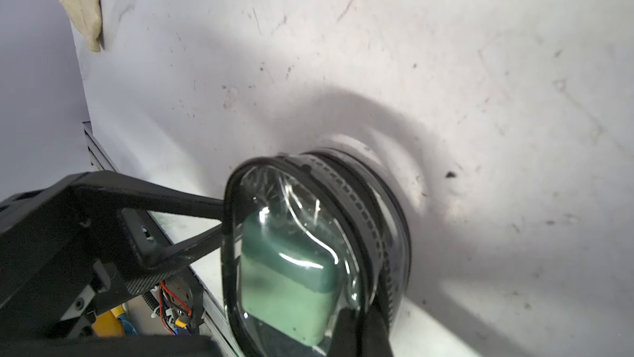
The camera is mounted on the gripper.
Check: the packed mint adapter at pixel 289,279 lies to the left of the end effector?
Yes.
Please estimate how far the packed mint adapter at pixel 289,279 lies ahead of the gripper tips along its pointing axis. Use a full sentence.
The packed mint adapter at pixel 289,279 lies ahead of the gripper tips, along the gripper axis, by 9 millimetres.
